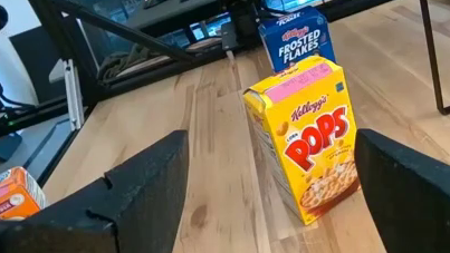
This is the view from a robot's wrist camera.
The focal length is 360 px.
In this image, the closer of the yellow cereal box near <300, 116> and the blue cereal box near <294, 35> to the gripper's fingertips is the yellow cereal box.
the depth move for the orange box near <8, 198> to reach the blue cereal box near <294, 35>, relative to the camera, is farther
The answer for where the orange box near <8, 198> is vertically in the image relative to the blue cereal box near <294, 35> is down.
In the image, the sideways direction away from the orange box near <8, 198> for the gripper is right.
